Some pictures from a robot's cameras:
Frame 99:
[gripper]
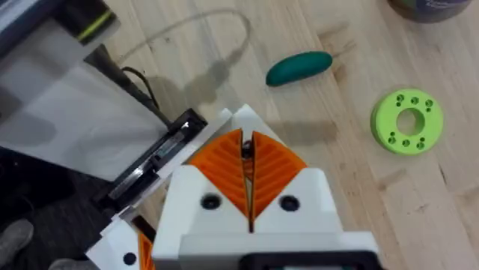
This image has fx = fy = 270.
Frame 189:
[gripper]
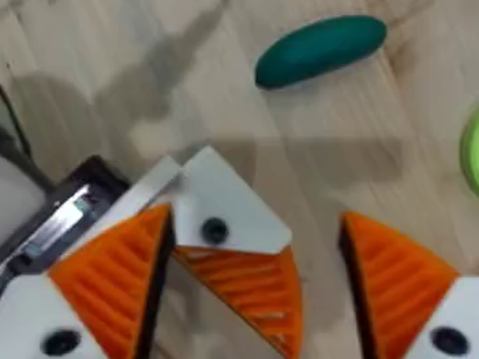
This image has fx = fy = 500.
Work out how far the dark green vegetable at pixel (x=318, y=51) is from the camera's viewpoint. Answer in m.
0.323 metres

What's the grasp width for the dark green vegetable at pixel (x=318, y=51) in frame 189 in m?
0.034 metres

